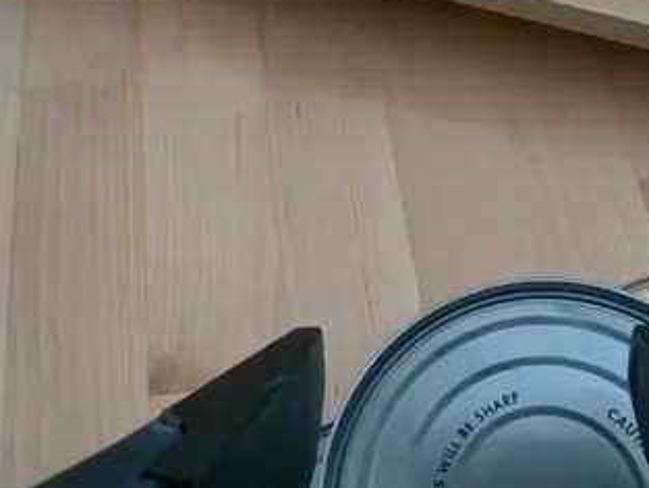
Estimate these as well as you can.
Question: How much distance separates the camera from the silver-topped tin at 523,472, in centimeters? Digits only.
Answer: 12.5

Question: How much distance separates the camera from the surface at 98,327, in centimeters? Digits only.
Answer: 24.3

Question: How much distance separates the camera from the surface at 142,44, in centimeters? Digits only.
Answer: 29.0

Question: How much distance separates the camera from the surface at 206,121, in centimeters? Digits only.
Answer: 27.4

Question: How much distance separates the camera from the surface at 415,420, in centimeters? Digits only.
Answer: 13.3

Question: How much distance separates the camera from the surface at 409,254, in centimeters? Digits only.
Answer: 24.7

